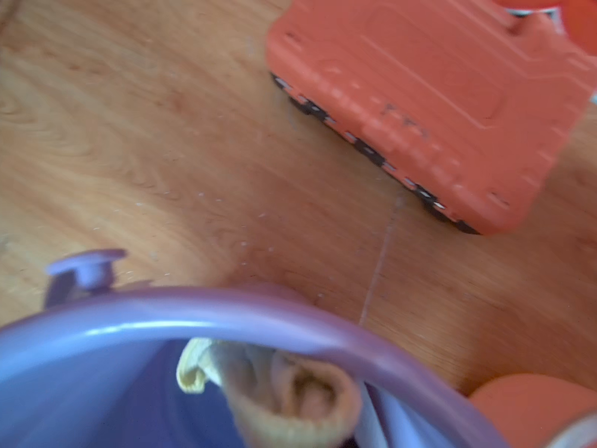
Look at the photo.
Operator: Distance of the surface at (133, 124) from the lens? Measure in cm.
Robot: 26.5 cm
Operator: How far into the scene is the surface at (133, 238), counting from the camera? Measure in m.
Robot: 0.250 m
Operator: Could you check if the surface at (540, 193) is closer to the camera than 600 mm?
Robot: yep
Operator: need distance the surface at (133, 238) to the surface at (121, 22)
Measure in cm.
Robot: 22.5 cm
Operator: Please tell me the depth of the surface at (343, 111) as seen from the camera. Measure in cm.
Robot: 21.6 cm
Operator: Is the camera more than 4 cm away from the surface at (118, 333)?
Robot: yep
